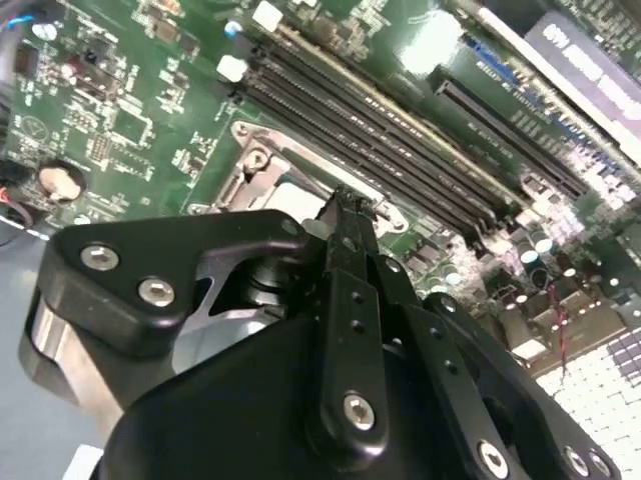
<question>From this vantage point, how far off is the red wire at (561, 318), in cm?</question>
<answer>Approx. 22.1 cm.</answer>
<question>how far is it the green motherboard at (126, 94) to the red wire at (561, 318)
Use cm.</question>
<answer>Approx. 25.2 cm.</answer>
